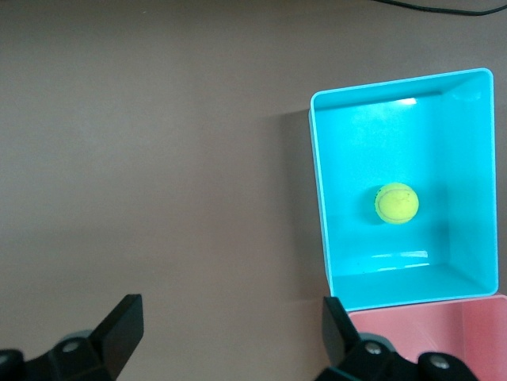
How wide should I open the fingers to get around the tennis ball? 0.063 m
